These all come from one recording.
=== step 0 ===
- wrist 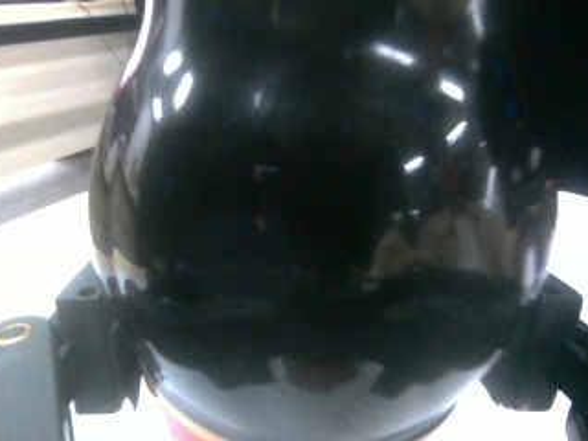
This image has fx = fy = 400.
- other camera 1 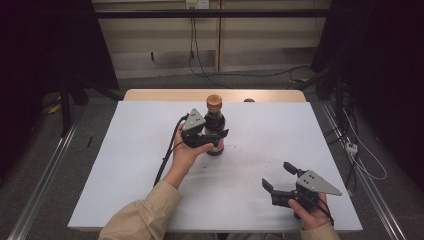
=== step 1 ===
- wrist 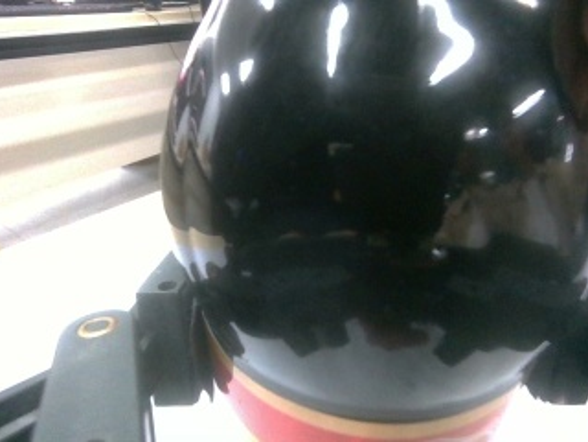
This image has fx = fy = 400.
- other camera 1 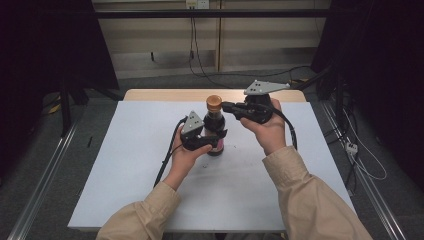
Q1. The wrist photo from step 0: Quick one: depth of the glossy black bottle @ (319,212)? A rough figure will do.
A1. 5 cm from the camera.

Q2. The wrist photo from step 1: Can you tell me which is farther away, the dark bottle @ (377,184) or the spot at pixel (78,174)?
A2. The more distant is the spot at pixel (78,174).

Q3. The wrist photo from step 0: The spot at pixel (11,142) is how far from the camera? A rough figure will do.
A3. The spot at pixel (11,142) sits about 123 cm away.

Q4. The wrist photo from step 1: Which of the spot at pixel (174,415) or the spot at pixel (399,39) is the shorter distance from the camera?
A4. Pretty sure it's the spot at pixel (399,39).

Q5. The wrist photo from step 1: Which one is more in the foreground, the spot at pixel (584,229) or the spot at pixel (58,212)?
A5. It looks like the spot at pixel (584,229) is nearer.

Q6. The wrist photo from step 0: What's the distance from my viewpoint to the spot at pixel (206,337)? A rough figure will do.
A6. The depth is 6 cm.

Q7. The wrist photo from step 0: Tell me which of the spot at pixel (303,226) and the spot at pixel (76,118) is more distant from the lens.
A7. It's the spot at pixel (76,118).

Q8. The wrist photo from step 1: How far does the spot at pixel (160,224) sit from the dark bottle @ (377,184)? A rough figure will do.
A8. My estimate is 35 cm.

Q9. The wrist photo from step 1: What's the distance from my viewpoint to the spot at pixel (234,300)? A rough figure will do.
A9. About 6 cm from the camera.

